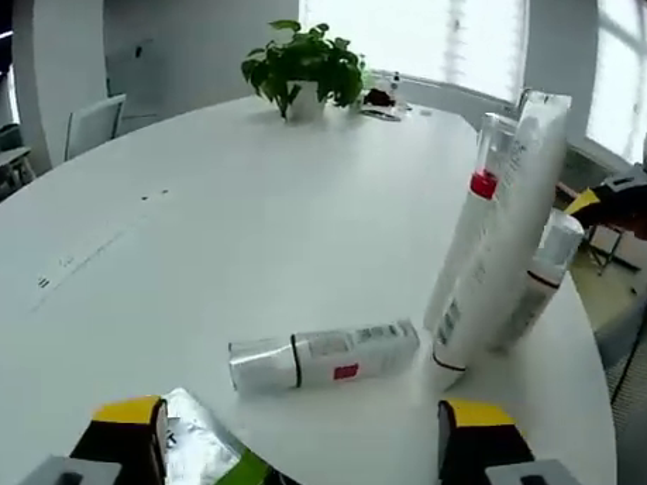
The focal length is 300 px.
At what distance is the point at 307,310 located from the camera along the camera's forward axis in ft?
0.775

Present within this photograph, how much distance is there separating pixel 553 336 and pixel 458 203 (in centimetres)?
26.7

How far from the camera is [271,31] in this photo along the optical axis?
202.2cm

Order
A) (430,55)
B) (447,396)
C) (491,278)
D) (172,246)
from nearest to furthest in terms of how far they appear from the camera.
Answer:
(491,278) < (447,396) < (172,246) < (430,55)

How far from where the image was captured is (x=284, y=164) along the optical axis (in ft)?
1.714

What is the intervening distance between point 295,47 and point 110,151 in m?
0.608

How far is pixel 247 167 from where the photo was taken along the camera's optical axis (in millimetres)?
504

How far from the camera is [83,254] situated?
0.277 m

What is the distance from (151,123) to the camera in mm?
2689

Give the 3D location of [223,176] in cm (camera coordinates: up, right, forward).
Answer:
(11.0, -16.2, 46.3)

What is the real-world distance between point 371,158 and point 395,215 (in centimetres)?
24.0

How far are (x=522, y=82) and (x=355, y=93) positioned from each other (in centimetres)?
182.2

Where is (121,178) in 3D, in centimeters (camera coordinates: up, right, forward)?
(13.5, -38.7, 47.5)

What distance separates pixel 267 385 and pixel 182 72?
309.0 centimetres

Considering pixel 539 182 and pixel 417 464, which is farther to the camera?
pixel 417 464

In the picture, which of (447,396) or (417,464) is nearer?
(417,464)

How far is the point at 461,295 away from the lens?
144 mm

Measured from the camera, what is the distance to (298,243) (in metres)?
0.316

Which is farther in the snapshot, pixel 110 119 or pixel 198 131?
pixel 110 119

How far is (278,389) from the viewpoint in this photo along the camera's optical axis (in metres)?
0.174

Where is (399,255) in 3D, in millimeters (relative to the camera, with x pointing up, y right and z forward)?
(-13, 81, 309)

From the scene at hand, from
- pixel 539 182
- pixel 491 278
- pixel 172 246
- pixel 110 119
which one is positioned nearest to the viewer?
pixel 539 182

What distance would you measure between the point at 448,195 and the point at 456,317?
366 mm
